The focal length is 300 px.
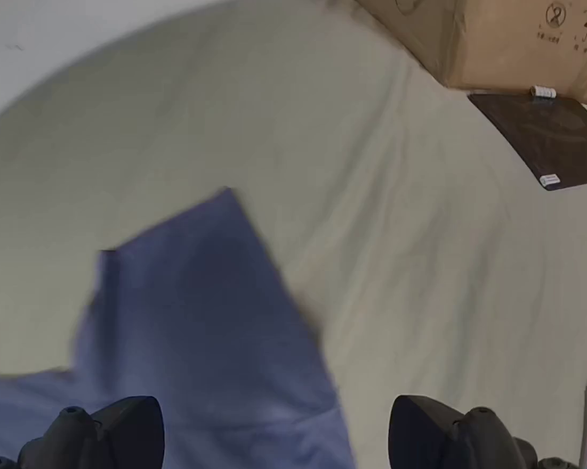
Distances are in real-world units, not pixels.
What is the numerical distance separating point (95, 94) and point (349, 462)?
65.4 cm

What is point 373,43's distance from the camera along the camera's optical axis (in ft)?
1.345

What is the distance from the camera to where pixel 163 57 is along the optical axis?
0.474 metres

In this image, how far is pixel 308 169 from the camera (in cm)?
27.9

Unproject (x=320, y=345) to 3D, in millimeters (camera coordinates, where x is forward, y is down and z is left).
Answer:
(197, 76, -19)

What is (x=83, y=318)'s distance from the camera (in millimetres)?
223

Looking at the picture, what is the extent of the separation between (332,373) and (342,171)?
17.6 centimetres

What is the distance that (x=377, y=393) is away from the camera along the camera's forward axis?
0.582ft

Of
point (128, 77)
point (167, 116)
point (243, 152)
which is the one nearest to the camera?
point (243, 152)

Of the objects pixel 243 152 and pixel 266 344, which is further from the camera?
pixel 243 152

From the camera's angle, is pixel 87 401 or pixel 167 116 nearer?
pixel 87 401

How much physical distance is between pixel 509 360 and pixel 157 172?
370 mm

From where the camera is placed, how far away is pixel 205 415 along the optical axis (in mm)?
178

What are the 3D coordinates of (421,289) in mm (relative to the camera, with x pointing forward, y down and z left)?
(211, 39, -96)

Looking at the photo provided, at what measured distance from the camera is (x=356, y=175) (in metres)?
0.270

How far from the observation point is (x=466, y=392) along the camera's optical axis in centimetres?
17.0

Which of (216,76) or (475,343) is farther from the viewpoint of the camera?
(216,76)

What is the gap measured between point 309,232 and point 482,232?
0.151 meters

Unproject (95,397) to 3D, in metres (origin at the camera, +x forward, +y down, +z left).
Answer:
(0.186, 0.130, 0.162)

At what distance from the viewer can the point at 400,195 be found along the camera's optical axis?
0.255 metres

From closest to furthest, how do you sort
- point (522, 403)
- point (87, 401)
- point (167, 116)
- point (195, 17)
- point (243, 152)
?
point (522, 403), point (87, 401), point (243, 152), point (167, 116), point (195, 17)

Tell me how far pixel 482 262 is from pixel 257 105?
0.954 feet

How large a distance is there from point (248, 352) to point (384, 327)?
0.321 ft
